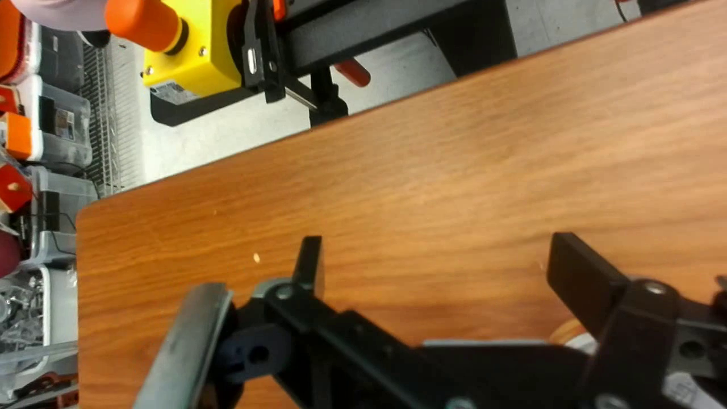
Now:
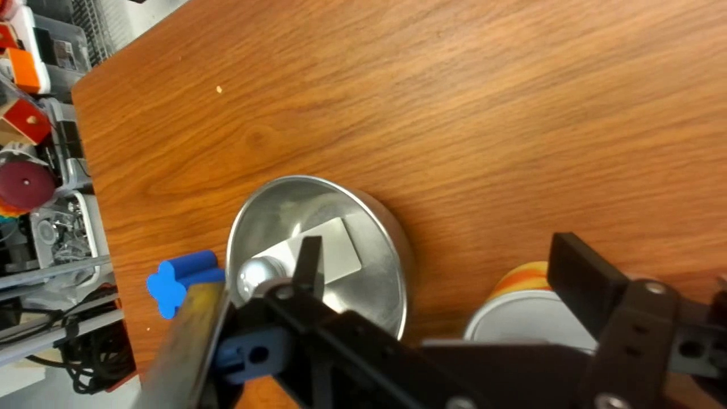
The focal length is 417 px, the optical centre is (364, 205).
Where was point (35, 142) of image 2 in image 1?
[11, 209]
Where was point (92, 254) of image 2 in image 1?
[43, 340]
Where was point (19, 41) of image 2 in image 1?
[21, 106]
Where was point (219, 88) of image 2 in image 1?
[257, 257]
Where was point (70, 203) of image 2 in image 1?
[33, 278]
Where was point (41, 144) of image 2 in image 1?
[17, 212]
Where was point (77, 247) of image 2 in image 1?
[28, 329]
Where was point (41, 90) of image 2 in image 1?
[31, 157]
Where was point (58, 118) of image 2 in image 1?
[42, 188]
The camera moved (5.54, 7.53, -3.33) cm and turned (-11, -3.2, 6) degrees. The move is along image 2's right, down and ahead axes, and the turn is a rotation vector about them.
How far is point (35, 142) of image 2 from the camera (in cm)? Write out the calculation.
Same point in image 1: (11, 209)
Lens distortion: small
Without the rotation = (11, 209) rotated by (11, 3.2, -6) degrees = (45, 165)
Parallax in y = 165 - 142 = 23 px
Pixels from centre = 165 - 205 = -40 px
Depth = (focal length * move down - pixels from centre * move ahead) / parallax = (417 * 7.53 - (-40) * (-3.33)) / 23 = (3140.01 - 133.2) / 23 = 3006.81 / 23 = 130.7 cm
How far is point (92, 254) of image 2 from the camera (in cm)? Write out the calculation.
Same point in image 1: (43, 340)
Lens distortion: small
Without the rotation = (43, 340) rotated by (11, 3.2, -6) degrees = (103, 281)
Parallax in y = 281 - 254 = 27 px
Pixels from centre = 281 - 205 = 76 px
Depth = (focal length * move down - pixels from centre * move ahead) / parallax = (417 * 7.53 - 76 * (-3.33)) / 27 = (3140.01 - (-253.08)) / 27 = 3393.09 / 27 = 125.7 cm
